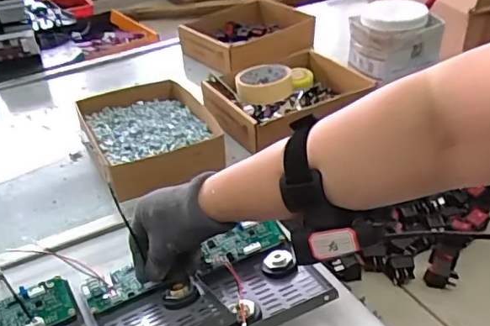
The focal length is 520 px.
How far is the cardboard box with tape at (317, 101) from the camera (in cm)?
83.0
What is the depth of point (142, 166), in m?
0.741
